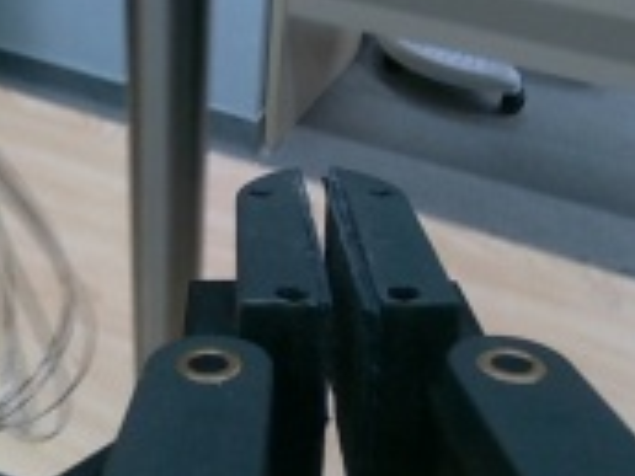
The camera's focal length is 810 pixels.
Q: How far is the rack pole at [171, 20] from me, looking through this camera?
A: Around 16.2 cm
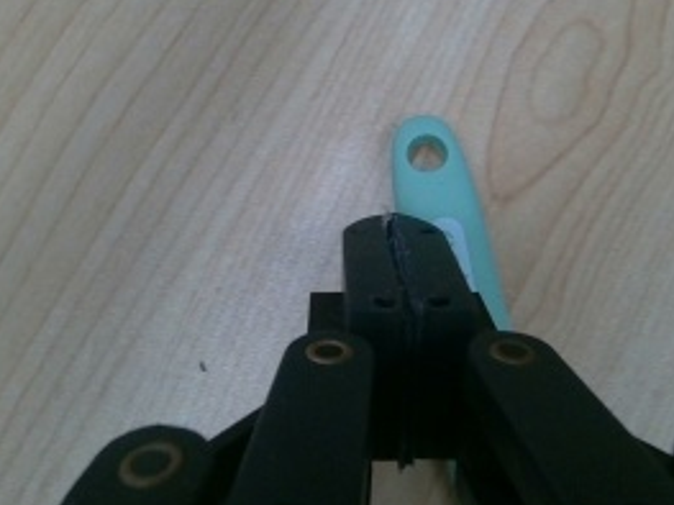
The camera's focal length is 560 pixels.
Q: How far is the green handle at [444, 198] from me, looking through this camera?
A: Around 9.2 cm
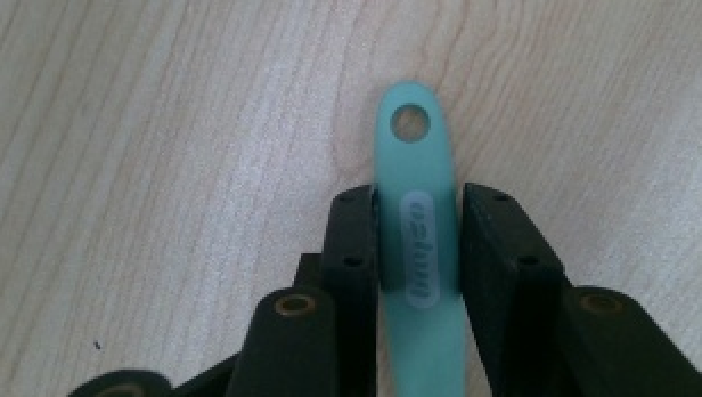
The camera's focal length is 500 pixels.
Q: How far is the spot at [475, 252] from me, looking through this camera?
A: Around 8.4 cm
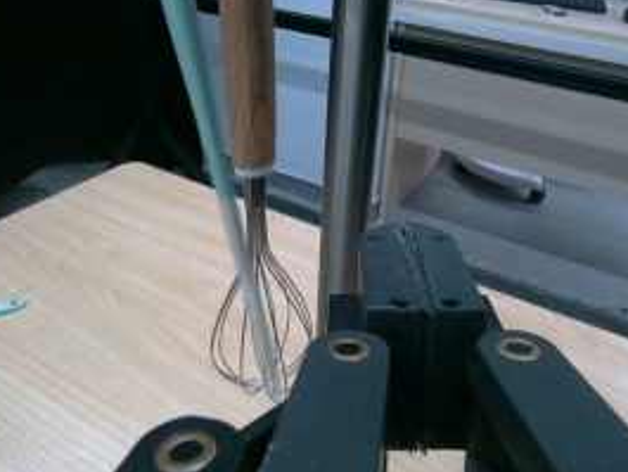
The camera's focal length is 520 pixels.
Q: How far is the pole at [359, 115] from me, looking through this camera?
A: Around 17.4 cm
